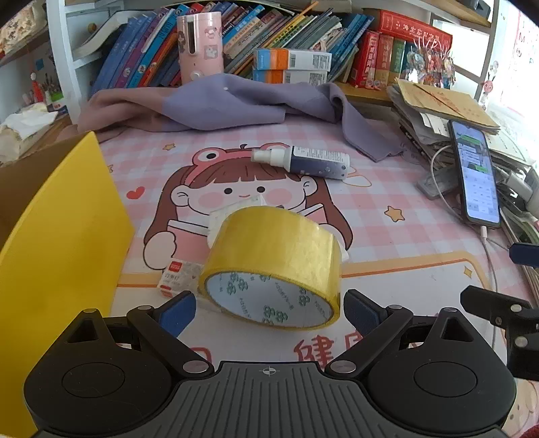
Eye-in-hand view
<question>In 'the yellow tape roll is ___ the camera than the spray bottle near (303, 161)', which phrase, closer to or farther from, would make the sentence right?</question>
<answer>closer to</answer>
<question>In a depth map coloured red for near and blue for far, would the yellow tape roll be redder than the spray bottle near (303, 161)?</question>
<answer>yes</answer>
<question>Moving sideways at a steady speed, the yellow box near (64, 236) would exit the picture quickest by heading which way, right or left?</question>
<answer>left</answer>
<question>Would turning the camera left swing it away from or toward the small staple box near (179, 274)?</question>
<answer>toward</answer>
